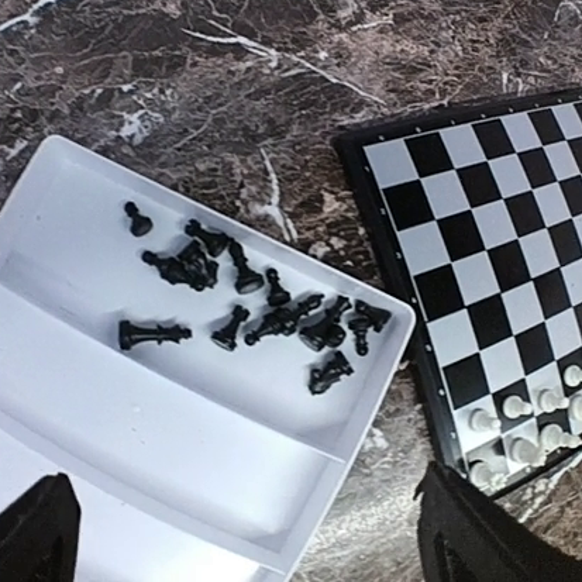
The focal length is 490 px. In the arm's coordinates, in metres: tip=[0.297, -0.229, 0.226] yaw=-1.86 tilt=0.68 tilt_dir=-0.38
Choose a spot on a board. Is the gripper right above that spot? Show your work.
Board: at (505, 214)
Going straight down, the gripper lands at: (224, 416)
Gap right in the image ~ 0.208 m
Gap up in the image ~ 0.131 m
Image right, in the arm's axes = (cos(yaw), sin(yaw)) = (cos(-1.86), sin(-1.86)) = (-0.285, -0.958)
Image up, in the arm's axes = (-sin(yaw), cos(yaw)) = (0.958, -0.285)
Move = gap right * image right + gap up * image up = 0.208 * (-0.285, -0.958) + 0.131 * (0.958, -0.285) = (0.066, -0.237) m
New position = tip + move = (0.297, -0.229) + (0.066, -0.237) = (0.363, -0.466) m
Distance to move = sqrt(0.066**2 + (-0.237)**2) = 0.246 m
Lined up (within 0.02 m)? 0.246 >= 0.02, so no
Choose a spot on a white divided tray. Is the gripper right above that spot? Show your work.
White divided tray: at (200, 454)
Going straight down, the gripper lands at: (224, 416)
Gap right in the image ~ -0.015 m
Gap up in the image ~ -0.024 m
Image right, in the arm's axes = (cos(yaw), sin(yaw)) = (cos(-1.86), sin(-1.86)) = (-0.285, -0.958)
Image up, in the arm's axes = (-sin(yaw), cos(yaw)) = (0.958, -0.285)
Move = gap right * image right + gap up * image up = -0.015 * (-0.285, -0.958) + (-0.024) * (0.958, -0.285) = (-0.019, 0.021) m
New position = tip + move = (0.297, -0.229) + (-0.019, 0.021) = (0.278, -0.208) m
Distance to move = sqrt((-0.019)**2 + 0.021**2) = 0.028 m
Lined up (within 0.02 m)? 0.028 >= 0.02, so no
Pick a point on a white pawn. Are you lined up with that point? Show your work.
White pawn: at (517, 406)
Going straight down, the gripper lands at: (224, 416)
Gap right in the image ~ 0.203 m
Gap up in the image ~ -0.008 m (measured parallel to the ground, though from here the point appears above the landing spot)
Image right, in the arm's axes = (cos(yaw), sin(yaw)) = (cos(-1.86), sin(-1.86)) = (-0.285, -0.958)
Image up, in the arm's axes = (-sin(yaw), cos(yaw)) = (0.958, -0.285)
Move = gap right * image right + gap up * image up = 0.203 * (-0.285, -0.958) + (-0.008) * (0.958, -0.285) = (-0.066, -0.192) m
New position = tip + move = (0.297, -0.229) + (-0.066, -0.192) = (0.231, -0.421) m
Distance to move = sqrt((-0.066)**2 + (-0.192)**2) = 0.203 m
Lined up (within 0.02 m)? 0.203 >= 0.02, so no
